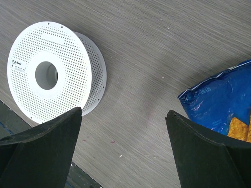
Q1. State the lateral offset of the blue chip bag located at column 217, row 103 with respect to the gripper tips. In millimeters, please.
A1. Roughly 143 millimeters right for the blue chip bag located at column 217, row 103.

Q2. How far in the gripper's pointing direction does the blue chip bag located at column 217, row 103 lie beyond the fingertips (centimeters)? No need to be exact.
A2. About 6 centimeters, forward only.

